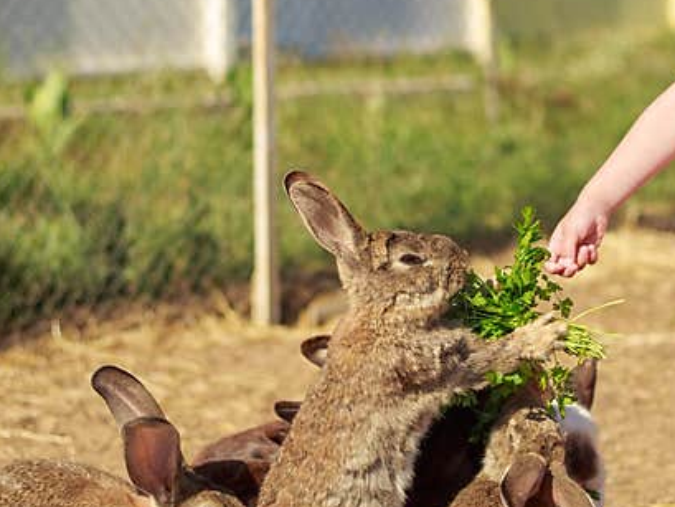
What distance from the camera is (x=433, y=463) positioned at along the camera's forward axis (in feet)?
12.9

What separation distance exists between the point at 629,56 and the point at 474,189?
14.3 ft

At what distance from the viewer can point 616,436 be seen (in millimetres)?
5852

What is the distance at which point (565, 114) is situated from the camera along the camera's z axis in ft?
35.1

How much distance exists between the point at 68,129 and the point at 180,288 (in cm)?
97

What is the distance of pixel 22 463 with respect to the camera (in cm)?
396

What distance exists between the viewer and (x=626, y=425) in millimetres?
5975

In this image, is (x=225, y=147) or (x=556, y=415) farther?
(x=225, y=147)

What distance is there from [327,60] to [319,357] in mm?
8362

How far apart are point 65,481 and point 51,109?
14.3 ft

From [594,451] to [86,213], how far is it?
3.53 metres

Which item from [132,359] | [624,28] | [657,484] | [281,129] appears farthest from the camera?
[624,28]

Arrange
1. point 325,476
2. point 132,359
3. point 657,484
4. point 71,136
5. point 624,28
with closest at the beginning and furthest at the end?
point 325,476
point 657,484
point 132,359
point 71,136
point 624,28

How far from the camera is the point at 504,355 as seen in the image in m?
3.65

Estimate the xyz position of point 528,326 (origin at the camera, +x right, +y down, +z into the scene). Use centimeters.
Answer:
(40, 15, 369)

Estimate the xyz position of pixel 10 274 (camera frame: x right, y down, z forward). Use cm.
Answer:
(-123, 8, 675)

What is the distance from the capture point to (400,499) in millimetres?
3663

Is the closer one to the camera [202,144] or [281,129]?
[202,144]

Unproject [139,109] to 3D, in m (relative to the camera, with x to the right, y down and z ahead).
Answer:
(-0.96, -0.70, 8.72)

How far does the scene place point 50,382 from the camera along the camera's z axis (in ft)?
20.7

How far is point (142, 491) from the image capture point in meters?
3.83

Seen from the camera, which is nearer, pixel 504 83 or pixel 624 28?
pixel 504 83

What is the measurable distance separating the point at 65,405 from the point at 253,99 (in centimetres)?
220
